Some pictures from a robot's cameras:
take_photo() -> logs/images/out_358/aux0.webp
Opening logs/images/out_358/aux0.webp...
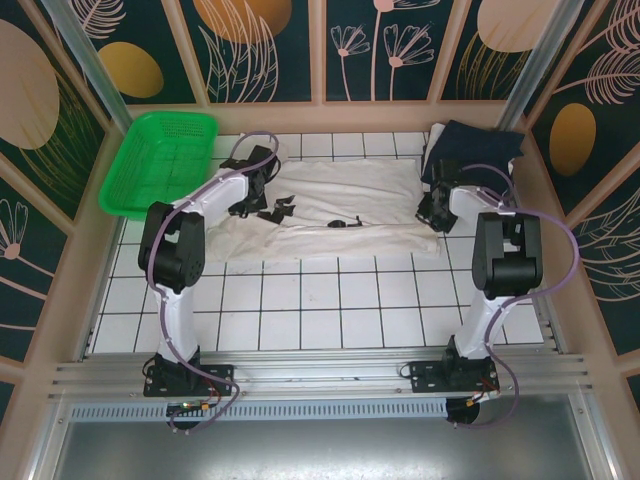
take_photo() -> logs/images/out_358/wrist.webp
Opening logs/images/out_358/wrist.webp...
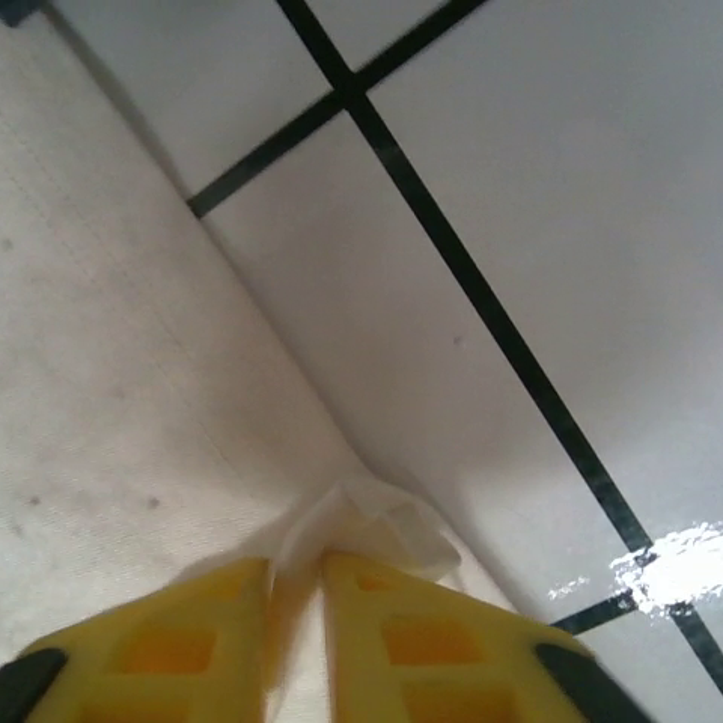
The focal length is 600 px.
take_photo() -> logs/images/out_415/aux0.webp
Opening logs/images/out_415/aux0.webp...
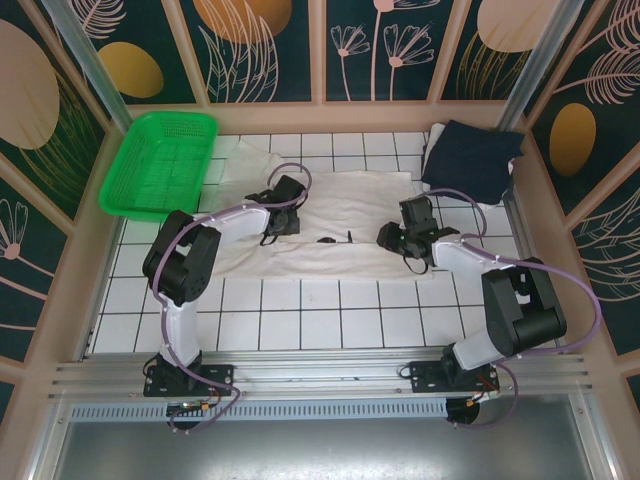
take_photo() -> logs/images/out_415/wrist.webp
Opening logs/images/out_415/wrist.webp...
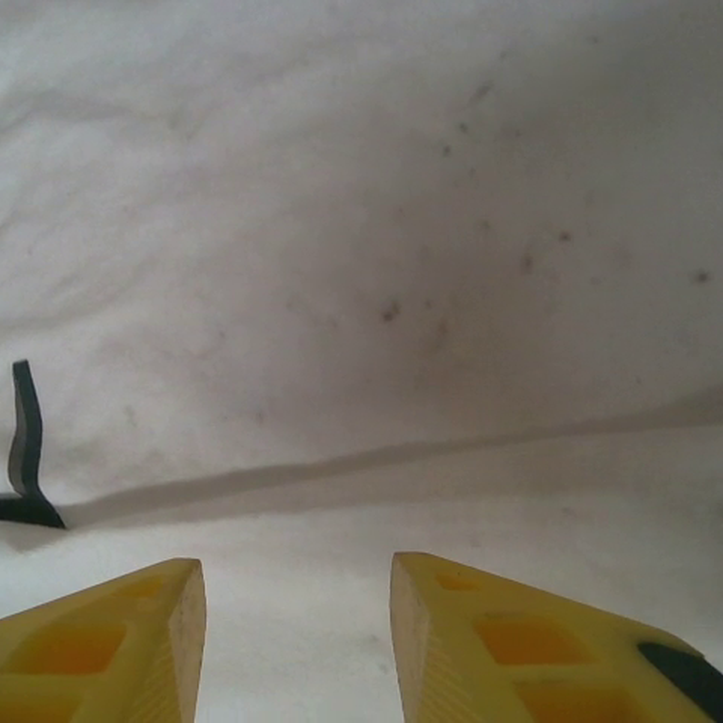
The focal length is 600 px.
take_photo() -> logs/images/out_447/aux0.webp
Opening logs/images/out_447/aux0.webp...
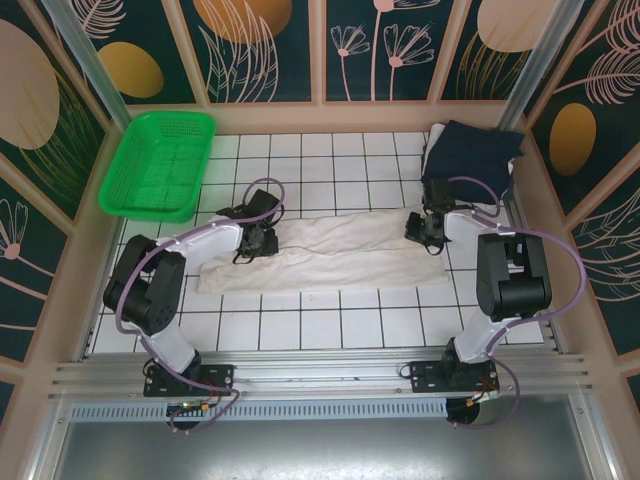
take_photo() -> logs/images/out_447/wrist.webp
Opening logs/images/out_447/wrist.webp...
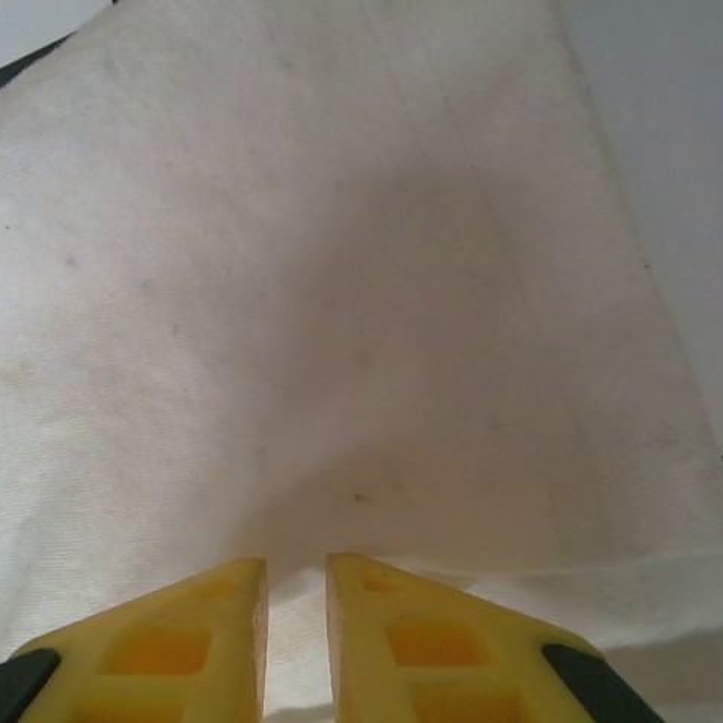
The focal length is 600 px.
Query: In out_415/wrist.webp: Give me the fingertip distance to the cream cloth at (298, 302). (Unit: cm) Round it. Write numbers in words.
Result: Seven centimetres
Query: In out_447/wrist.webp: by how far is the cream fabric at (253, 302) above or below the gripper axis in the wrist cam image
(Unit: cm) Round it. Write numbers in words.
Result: Up by four centimetres
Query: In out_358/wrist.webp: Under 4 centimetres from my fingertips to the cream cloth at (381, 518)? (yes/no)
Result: Yes
